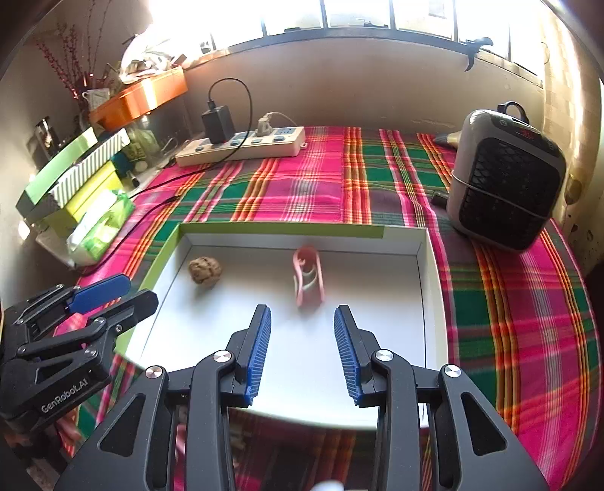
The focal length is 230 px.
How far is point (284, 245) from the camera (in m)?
0.218
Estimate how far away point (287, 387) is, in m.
0.144
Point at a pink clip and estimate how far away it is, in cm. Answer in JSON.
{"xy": [307, 263], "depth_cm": 19.0}
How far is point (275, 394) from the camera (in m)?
0.142
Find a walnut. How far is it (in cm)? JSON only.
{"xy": [204, 270], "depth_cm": 19.1}
